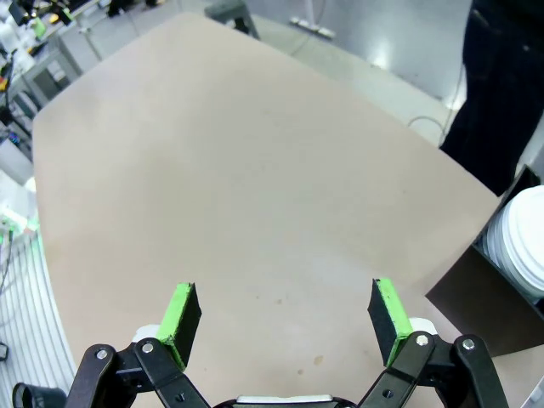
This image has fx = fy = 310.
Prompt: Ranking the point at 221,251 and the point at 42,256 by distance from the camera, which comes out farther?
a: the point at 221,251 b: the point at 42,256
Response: b

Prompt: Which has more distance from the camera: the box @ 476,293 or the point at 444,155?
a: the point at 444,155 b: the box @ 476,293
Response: a

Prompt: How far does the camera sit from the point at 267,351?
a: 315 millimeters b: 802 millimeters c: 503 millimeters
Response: a

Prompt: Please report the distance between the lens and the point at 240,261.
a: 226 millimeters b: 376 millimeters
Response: b

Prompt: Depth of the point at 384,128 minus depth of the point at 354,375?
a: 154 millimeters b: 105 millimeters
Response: a

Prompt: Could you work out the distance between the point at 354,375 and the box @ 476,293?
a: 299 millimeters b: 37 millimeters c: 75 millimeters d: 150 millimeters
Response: d

